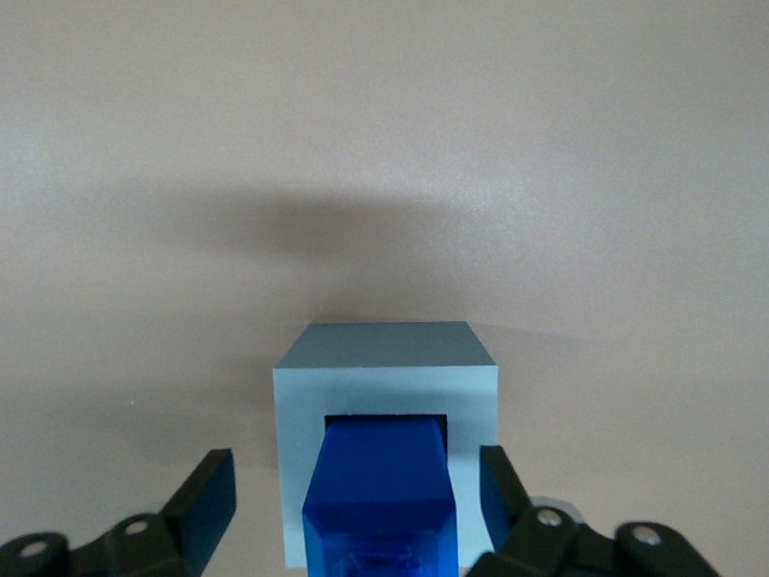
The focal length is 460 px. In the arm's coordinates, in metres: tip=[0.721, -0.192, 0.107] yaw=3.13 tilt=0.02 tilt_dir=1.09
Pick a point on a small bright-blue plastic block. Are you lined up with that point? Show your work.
Small bright-blue plastic block: at (382, 499)
Spot straight below the gripper: (360, 448)
Error right in the image ≈ 0.008 m
Error up in the image ≈ -0.004 m
Image right, in the arm's axes = (cos(yaw), sin(yaw)) = (cos(3.13), sin(3.13)) = (-1.000, 0.012)
Image up, in the arm's axes = (-sin(yaw), cos(yaw)) = (-0.012, -1.000)
Move = error right * image right + error up * image up = 0.008 * (-1.000, 0.012) + (-0.004) * (-0.012, -1.000) = (-0.008, 0.004) m
New position = tip + move = (0.721, -0.192) + (-0.008, 0.004) = (0.713, -0.188) m
Distance to move = sqrt((-0.008)^2 + 0.004^2) = 0.009 m
Lined up (within 0.02 m)? 0.009 < 0.02, so yes
